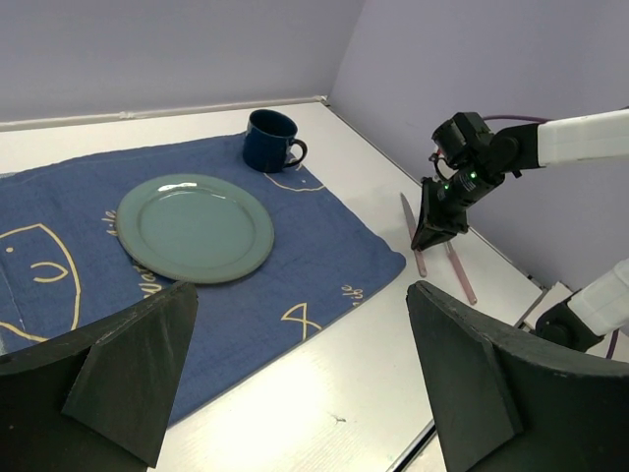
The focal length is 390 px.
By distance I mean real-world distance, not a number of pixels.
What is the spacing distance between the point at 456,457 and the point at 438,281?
0.591m

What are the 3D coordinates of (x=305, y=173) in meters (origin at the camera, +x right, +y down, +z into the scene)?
(-0.024, -0.132, 0.751)

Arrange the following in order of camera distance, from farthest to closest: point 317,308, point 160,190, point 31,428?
point 160,190 → point 317,308 → point 31,428

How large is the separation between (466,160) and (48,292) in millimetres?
564

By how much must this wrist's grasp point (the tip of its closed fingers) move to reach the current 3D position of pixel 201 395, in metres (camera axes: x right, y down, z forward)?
(-0.116, 0.146, 0.254)

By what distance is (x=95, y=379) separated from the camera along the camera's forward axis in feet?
0.271

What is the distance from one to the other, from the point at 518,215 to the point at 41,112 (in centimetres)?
90.9

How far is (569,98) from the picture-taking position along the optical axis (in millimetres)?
678

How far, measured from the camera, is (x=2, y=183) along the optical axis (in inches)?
19.67

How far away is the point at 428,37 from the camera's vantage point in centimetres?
82.6

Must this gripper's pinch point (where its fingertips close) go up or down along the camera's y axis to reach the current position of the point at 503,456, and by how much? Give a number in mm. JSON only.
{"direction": "down", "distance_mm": 28}

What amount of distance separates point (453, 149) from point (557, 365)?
549mm

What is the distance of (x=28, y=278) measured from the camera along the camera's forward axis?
0.423 metres

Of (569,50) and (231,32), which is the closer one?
(569,50)

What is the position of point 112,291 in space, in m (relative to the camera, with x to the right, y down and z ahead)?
(-0.239, 0.058, 0.445)

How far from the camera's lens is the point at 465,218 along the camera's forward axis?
0.637 m

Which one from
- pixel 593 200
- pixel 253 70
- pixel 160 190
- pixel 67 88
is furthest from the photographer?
pixel 253 70

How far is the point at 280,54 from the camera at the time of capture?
86.2 centimetres

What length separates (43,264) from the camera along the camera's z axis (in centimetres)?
44.0

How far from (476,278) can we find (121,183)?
0.618 metres

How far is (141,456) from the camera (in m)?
0.103

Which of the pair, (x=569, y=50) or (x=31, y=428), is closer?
(x=31, y=428)

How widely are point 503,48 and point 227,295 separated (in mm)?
686

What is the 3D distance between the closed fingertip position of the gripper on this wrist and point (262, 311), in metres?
0.367

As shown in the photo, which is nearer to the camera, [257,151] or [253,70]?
[257,151]

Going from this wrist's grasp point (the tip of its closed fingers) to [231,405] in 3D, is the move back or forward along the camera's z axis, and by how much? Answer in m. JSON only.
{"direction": "forward", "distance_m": 0.262}

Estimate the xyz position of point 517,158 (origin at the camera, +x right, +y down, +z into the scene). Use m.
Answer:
(0.257, -0.106, 0.490)
